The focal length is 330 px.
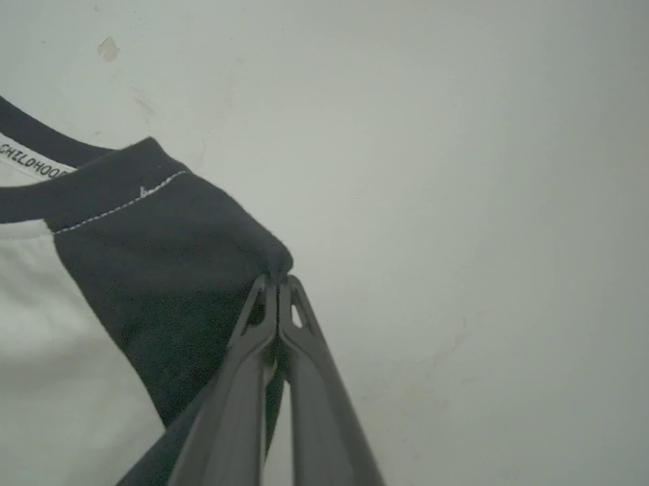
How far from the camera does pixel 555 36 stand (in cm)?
32.0

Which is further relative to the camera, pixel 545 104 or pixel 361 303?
pixel 545 104

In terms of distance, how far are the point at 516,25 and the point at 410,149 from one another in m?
0.148

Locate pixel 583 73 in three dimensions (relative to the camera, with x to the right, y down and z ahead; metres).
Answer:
(0.233, -0.153, 0.321)

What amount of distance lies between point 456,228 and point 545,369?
0.130 meters

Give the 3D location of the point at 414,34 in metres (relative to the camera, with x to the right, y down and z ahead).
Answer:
(0.082, -0.193, 0.316)

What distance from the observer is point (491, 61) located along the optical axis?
31.9 cm

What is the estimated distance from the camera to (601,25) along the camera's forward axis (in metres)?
0.320

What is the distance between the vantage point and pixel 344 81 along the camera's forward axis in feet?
1.043

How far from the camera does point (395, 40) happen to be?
12.45 inches

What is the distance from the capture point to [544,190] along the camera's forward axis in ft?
1.052

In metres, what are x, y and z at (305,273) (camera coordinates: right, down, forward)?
(-0.015, 0.024, 0.256)

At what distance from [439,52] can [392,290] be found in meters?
0.223

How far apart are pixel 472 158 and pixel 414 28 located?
132mm

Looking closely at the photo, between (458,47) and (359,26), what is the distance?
91mm

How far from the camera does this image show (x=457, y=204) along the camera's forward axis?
1.039ft

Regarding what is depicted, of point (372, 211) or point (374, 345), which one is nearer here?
point (374, 345)

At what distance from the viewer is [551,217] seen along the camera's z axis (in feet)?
1.052

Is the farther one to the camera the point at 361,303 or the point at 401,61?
the point at 401,61

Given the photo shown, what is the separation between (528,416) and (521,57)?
0.309m

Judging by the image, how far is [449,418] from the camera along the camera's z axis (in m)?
0.277
